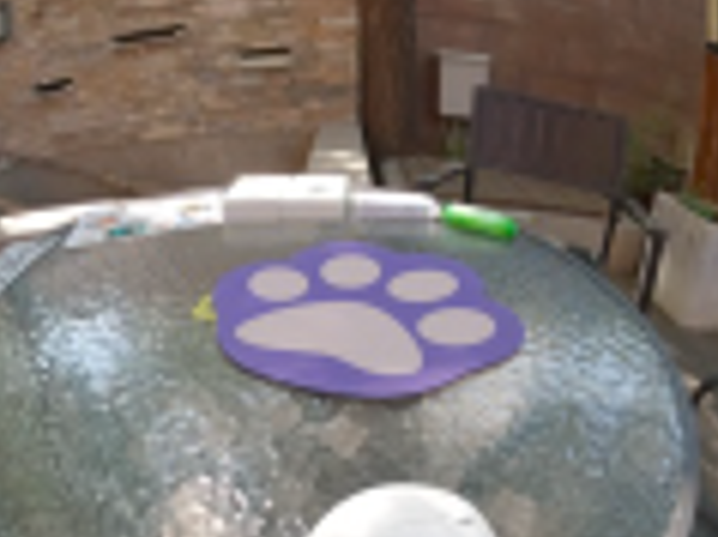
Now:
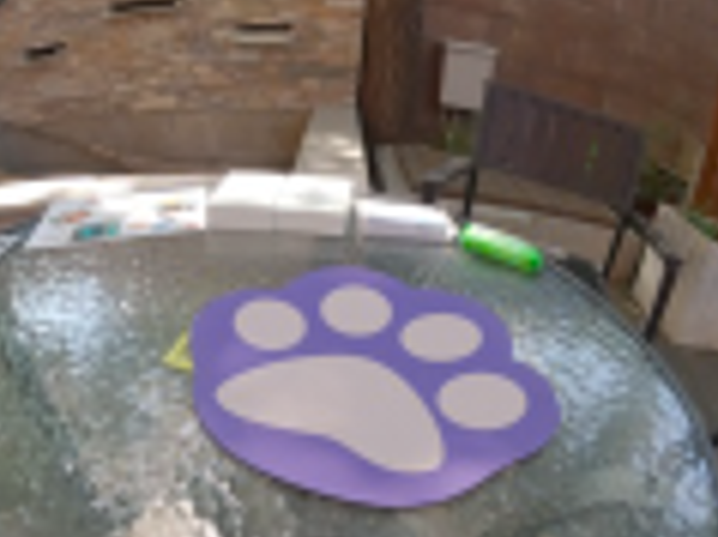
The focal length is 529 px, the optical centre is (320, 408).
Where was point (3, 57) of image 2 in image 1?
[12, 93]
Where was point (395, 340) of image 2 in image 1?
[383, 289]
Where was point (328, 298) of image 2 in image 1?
[327, 264]
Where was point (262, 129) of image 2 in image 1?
[270, 151]
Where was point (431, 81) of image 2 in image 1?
[429, 93]
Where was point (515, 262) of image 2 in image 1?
[492, 231]
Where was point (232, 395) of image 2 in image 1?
[247, 332]
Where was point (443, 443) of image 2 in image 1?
[421, 355]
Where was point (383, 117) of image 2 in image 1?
[385, 131]
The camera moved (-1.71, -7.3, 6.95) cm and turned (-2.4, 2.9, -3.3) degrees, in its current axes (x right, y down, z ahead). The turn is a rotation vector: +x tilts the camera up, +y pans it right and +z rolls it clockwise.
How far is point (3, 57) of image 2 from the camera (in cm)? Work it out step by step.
Match in image 1: (12, 93)
Lens distortion: too large to triangulate
Depth by eye ≈ 241.0 cm
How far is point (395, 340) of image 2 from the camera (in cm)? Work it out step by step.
Match in image 1: (383, 289)
Lens distortion: small
With the camera's turn undone = (383, 289) rotated by (2.4, -2.9, 3.3) degrees = (364, 269)
Parallax in y = 269 − 340 = -71 px
Pixels from centre = 269 − 408 = -139 px
Depth = (focal length × move down − pixels from centre × move ahead) ÷ parallax = (529 × (-7.3) − (-139) × 6.95) ÷ (-71) = (-3861.7 − (-966.05)) ÷ (-71) = -2895.65 ÷ (-71) = 40.8 cm
